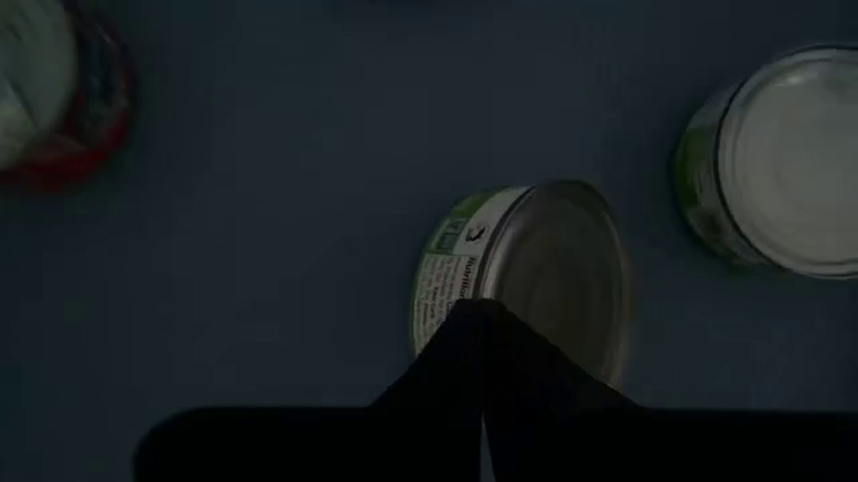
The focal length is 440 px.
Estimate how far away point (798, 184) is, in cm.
15.6
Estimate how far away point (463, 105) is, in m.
0.182
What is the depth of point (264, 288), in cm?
17.7
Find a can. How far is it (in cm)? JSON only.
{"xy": [523, 249], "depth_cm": 12.6}
